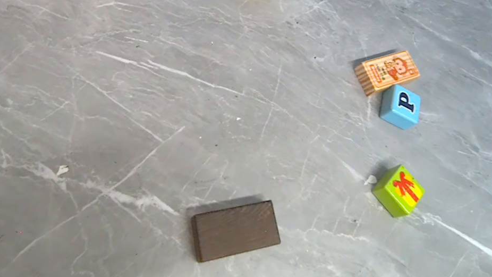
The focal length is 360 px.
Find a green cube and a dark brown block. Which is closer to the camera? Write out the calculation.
Green cube: at (399, 192), depth ≈ 29.6 cm
Dark brown block: at (237, 229), depth ≈ 25.4 cm
Depths: 25.4 < 29.6
Closer to the camera: dark brown block
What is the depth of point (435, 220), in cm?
31.7
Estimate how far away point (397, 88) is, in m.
0.337
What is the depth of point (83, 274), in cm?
23.2
